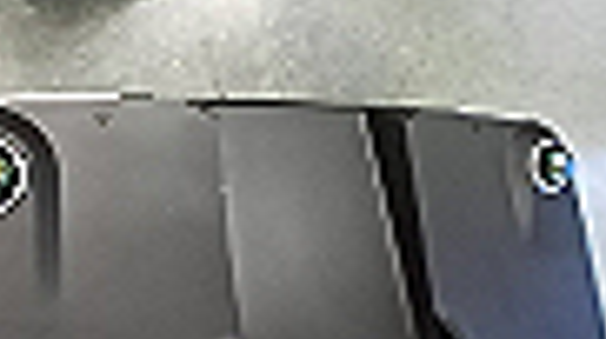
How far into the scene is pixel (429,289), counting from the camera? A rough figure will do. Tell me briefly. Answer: Pixel (429,289) sits 57 centimeters from the camera.
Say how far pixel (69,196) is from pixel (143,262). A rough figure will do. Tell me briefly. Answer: The distance separating pixel (69,196) and pixel (143,262) is roughly 7 centimeters.
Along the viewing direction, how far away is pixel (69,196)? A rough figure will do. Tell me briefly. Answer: From where the picture was taken, pixel (69,196) is about 42 centimeters away.
